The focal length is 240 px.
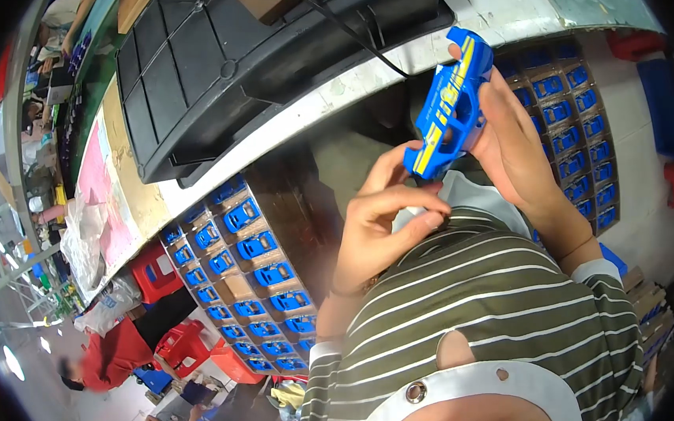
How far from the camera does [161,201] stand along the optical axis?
0.384 m

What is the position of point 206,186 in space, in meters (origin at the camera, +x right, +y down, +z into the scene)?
(-0.202, -0.037, 0.338)

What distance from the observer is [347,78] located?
23.9 cm

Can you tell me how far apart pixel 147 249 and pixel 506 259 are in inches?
81.05

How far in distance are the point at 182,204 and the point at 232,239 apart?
0.216m

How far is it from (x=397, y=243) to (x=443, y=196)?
9.07 inches

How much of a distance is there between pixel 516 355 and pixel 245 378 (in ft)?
5.384

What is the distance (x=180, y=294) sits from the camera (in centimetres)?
130.6

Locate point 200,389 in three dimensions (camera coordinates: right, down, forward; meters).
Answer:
(-1.744, 2.267, 2.084)

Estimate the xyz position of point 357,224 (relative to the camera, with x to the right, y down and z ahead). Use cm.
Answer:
(1.7, 1.2, 20.5)

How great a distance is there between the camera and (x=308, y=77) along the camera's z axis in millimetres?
247

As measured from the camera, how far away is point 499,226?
30.7 centimetres

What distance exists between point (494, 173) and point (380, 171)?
0.104 m

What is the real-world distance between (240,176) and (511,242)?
48.9cm

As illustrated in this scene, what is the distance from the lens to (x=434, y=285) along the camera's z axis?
0.207 m

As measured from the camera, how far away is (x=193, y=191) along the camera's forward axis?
0.351m

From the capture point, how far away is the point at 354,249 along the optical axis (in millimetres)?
215

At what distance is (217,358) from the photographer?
1.132 meters
